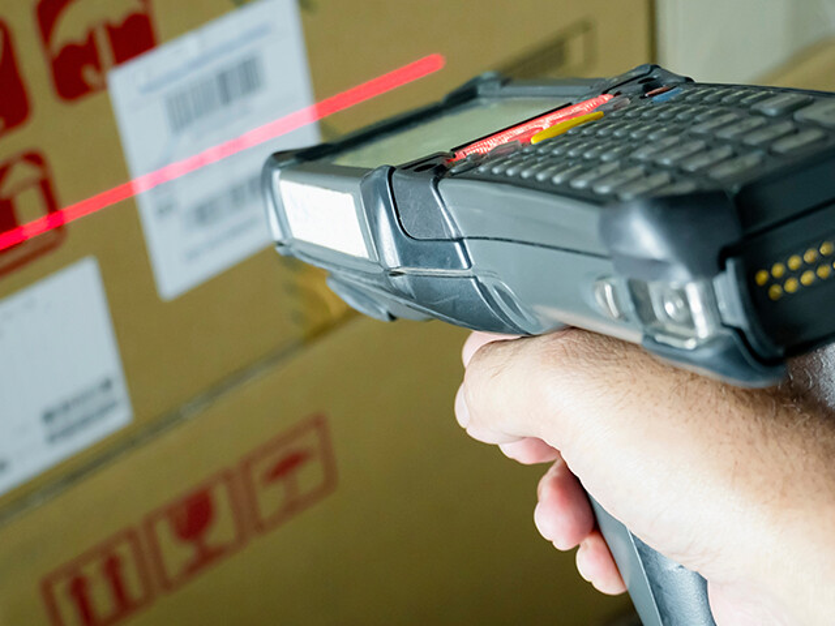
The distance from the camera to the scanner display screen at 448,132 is 60.2 centimetres.
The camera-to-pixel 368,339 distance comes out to 81.8 centimetres.
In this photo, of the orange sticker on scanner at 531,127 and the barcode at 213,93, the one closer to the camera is the orange sticker on scanner.
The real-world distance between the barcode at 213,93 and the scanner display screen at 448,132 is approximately 16.5 centimetres.
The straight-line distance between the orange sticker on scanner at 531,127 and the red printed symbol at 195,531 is 31.2 centimetres.
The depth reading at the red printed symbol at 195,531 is 78.0 centimetres.
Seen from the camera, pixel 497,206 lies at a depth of 49.1 centimetres.
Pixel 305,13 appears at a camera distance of 74.5 centimetres.
